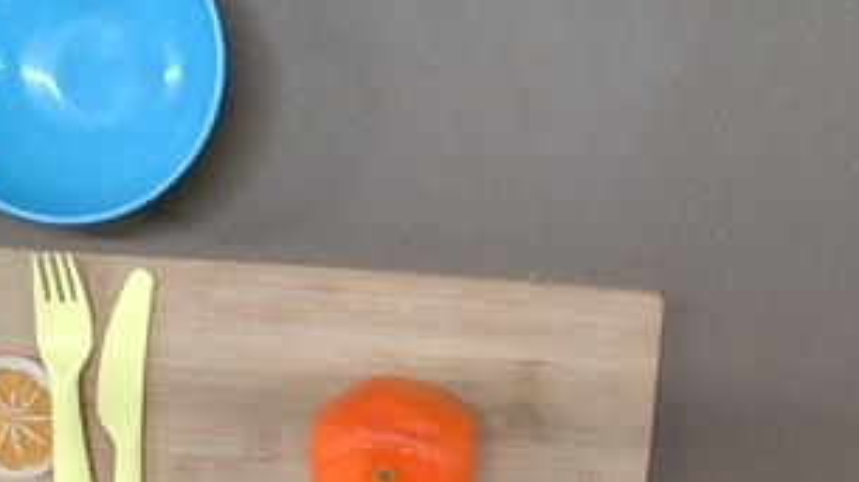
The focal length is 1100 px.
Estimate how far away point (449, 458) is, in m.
0.452
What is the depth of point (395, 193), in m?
0.494
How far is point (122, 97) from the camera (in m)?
0.480
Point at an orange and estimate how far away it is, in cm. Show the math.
Position in the image: (390, 449)
Endpoints: (311, 462), (474, 462)
Size in pixels = 474 - 311 = 163 px
Real size ≈ 6.8 cm
Distance = focal length · real size / size in pixels = 1100 · 6.8 / 163 = 45.9 cm
